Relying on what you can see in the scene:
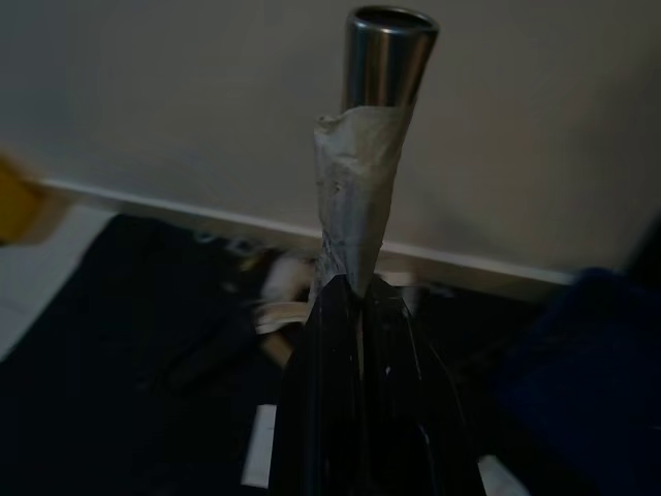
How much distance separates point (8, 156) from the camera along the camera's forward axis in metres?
1.038

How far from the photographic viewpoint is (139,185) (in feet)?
2.941

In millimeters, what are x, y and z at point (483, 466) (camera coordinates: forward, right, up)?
(575, 213, -303)

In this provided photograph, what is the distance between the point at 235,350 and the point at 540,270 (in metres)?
0.540

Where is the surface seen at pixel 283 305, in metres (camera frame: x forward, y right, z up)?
(0.759, -0.088, -0.101)

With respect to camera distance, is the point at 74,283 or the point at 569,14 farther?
the point at 74,283

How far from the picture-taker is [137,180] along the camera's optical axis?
0.881 m

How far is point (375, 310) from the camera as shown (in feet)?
0.269

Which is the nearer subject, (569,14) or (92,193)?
(569,14)

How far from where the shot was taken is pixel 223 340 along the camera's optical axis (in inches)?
31.00

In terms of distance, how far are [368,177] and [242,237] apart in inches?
32.84

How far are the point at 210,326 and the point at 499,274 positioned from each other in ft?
1.776

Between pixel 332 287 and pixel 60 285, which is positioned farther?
pixel 60 285

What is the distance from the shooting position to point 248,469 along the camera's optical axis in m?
0.661

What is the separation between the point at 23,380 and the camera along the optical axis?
2.797 feet

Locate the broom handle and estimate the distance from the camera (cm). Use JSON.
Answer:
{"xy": [377, 124], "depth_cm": 7.2}

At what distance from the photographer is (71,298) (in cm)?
93.7
